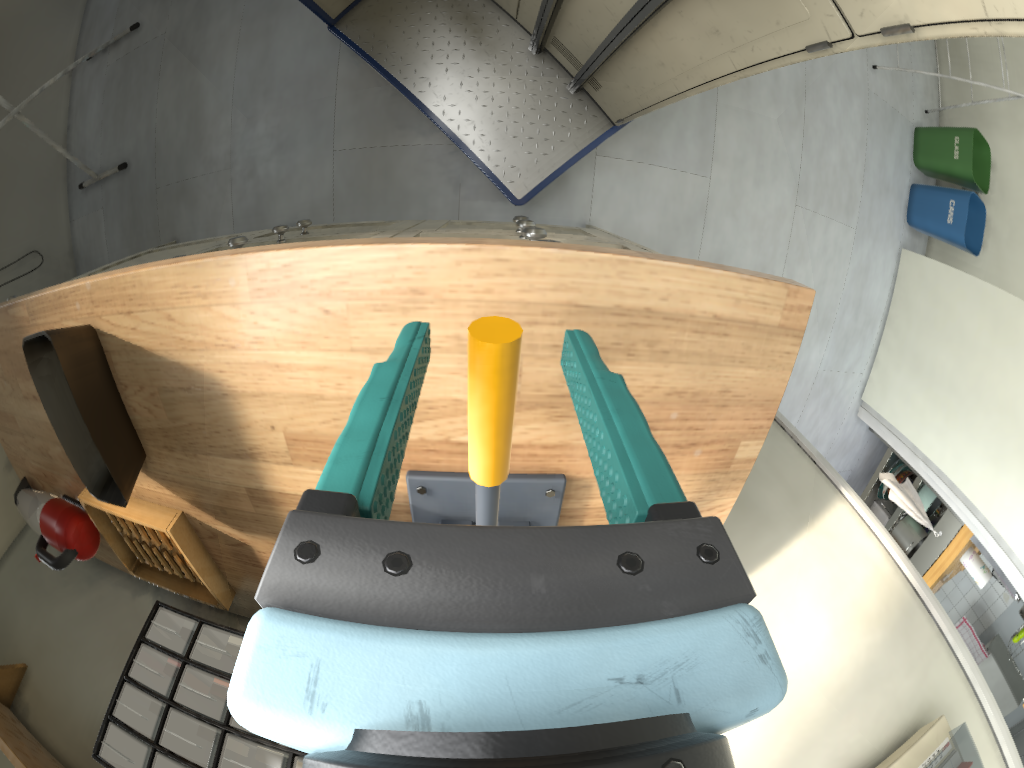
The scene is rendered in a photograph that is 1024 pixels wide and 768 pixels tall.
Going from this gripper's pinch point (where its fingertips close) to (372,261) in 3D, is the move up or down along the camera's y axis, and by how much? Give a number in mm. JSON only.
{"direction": "up", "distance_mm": 71}

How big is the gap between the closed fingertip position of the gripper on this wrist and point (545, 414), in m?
0.172

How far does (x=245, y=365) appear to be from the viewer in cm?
29.3

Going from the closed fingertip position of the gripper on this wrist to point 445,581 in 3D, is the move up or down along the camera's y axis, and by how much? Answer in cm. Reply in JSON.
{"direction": "down", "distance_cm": 4.7}

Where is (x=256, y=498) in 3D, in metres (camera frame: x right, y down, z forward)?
(-0.292, 0.131, 0.369)

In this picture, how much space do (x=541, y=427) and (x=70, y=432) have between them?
1.919ft

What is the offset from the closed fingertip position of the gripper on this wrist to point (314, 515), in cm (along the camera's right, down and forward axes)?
(-2.8, 4.0, -10.8)

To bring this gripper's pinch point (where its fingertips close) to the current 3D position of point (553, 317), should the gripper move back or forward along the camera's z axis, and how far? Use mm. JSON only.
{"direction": "forward", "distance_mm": 123}

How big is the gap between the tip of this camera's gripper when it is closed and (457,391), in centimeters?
15.5

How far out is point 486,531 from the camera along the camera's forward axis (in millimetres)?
61

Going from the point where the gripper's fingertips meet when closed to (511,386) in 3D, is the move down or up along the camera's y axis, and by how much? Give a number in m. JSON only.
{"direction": "down", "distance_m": 0.019}

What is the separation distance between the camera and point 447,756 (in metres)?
0.026

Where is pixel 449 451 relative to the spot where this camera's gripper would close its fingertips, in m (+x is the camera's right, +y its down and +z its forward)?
(-0.049, 0.078, 0.177)

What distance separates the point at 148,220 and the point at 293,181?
70.7 centimetres

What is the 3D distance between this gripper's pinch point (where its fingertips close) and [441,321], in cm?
13.2

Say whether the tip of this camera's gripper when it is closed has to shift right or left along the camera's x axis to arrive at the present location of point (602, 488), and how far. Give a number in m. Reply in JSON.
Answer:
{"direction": "right", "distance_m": 0.032}

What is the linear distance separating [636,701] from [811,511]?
3.935 ft

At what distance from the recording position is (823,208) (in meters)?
1.054

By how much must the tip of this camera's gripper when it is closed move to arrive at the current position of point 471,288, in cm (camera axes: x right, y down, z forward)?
(-2.3, -5.1, 10.9)

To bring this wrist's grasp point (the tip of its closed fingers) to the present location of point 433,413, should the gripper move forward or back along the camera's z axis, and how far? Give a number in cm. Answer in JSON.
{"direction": "forward", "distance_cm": 15.7}
